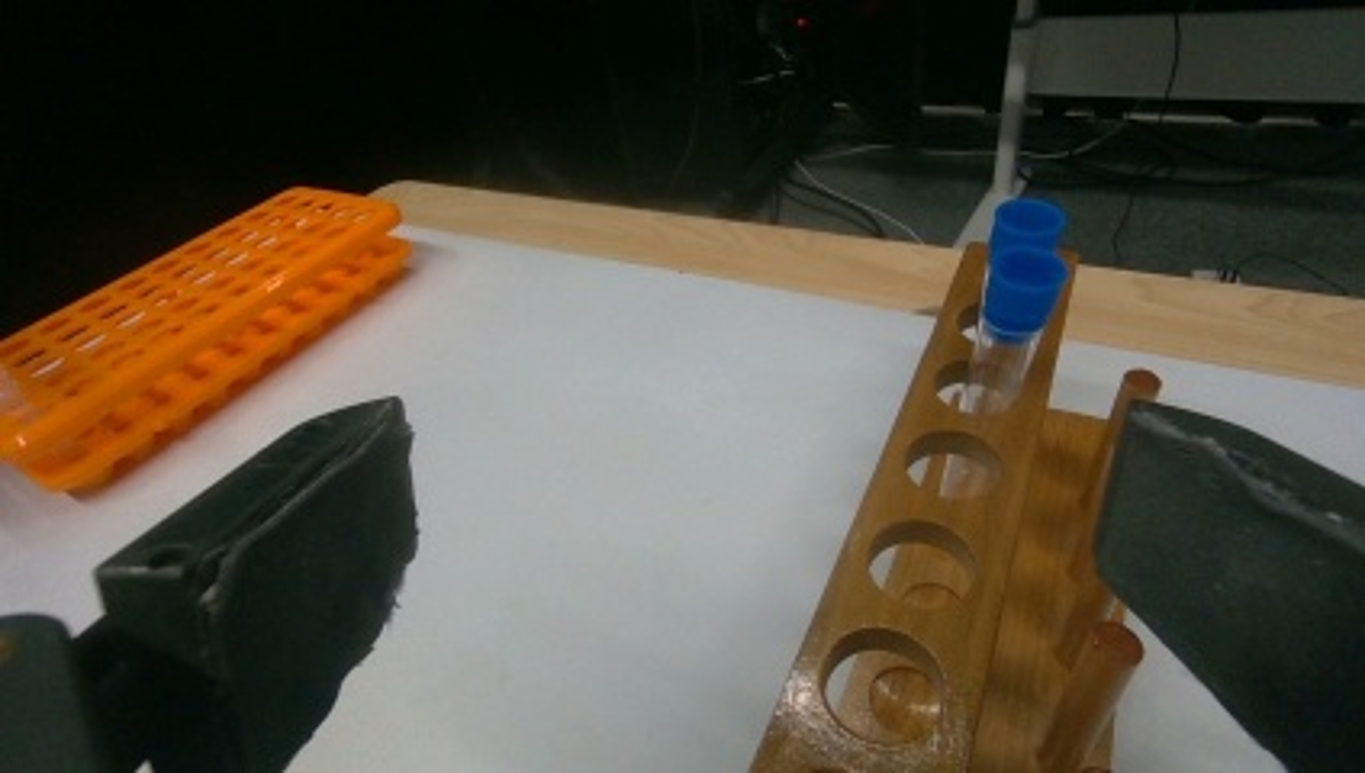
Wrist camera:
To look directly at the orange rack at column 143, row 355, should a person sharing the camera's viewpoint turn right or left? left
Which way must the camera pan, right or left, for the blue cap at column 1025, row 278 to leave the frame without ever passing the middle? left
